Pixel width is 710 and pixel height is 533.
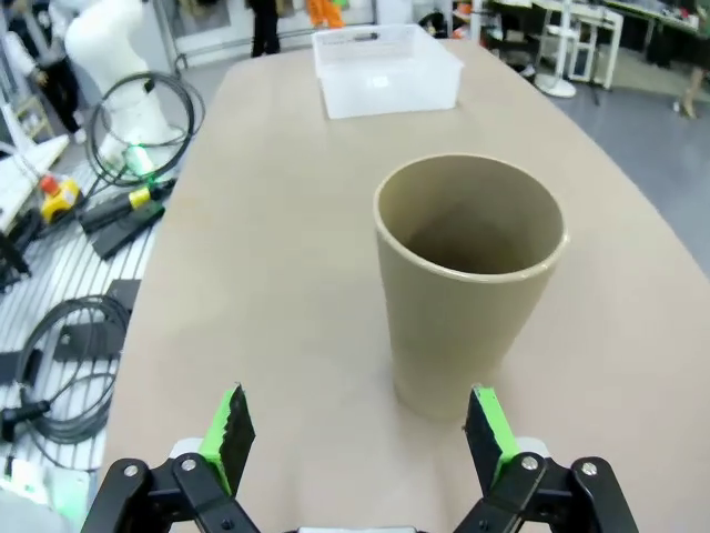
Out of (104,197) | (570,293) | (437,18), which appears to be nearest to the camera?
(570,293)

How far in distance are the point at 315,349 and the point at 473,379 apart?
5.38 inches

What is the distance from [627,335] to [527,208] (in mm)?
200

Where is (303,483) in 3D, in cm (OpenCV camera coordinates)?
(-3.5, 13.3, 23.9)

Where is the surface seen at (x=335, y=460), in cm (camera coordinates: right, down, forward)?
(-1.4, 11.9, 24.9)

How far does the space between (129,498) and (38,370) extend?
580 millimetres

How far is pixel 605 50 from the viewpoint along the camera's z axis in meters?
2.59

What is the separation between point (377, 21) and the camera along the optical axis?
3333 millimetres

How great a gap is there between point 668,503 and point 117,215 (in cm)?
87.5

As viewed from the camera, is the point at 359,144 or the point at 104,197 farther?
the point at 104,197

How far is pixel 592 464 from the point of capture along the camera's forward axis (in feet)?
0.28

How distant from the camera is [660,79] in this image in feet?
9.71

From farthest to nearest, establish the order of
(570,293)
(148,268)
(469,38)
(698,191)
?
(469,38) > (698,191) > (148,268) > (570,293)

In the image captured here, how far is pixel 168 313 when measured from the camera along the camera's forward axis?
0.34m

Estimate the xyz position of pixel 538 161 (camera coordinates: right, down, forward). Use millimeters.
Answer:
(232, -151, 463)

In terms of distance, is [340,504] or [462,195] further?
[340,504]

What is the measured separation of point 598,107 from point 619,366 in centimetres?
293.8

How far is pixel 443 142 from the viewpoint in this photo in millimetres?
498

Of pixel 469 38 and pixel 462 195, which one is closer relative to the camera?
pixel 462 195

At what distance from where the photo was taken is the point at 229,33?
3.30m

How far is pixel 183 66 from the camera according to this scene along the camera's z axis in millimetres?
3399

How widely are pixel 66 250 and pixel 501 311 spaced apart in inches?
31.16

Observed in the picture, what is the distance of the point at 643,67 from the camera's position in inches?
124.28
